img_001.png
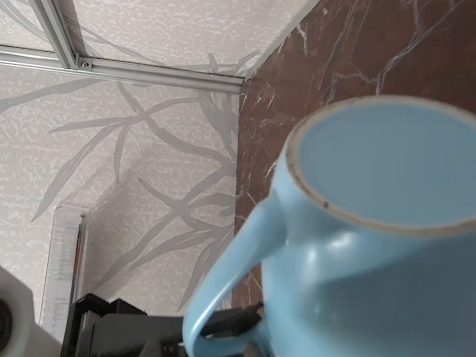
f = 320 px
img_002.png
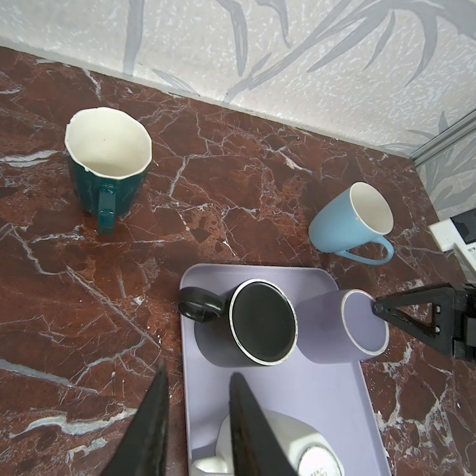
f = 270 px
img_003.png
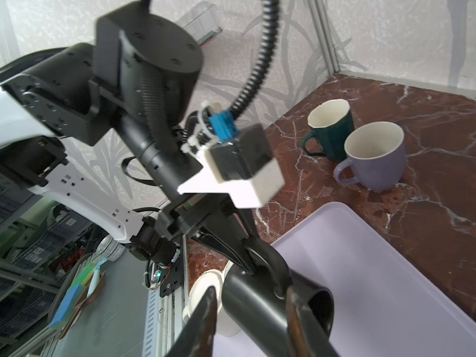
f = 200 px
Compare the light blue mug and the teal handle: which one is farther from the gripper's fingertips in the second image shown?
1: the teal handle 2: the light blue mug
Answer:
2
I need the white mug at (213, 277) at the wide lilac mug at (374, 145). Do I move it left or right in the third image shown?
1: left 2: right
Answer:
2
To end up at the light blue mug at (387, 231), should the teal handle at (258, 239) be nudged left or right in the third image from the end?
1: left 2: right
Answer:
2
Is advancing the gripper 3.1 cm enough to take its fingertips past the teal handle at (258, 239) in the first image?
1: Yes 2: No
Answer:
1
